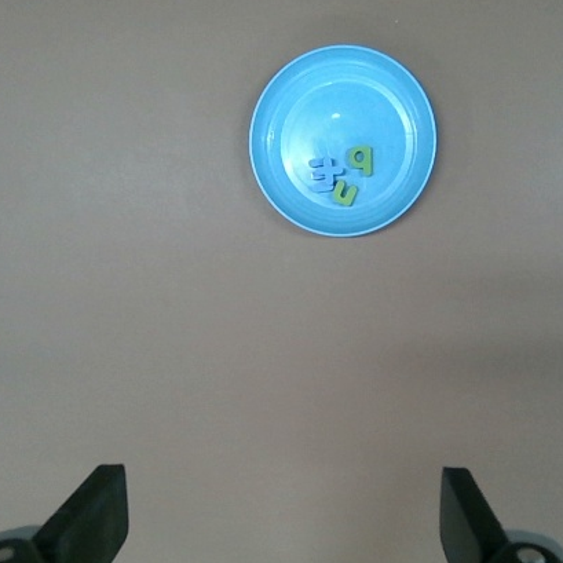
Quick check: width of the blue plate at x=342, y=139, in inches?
roughly 7.8 inches
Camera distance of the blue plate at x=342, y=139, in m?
roughly 0.585 metres
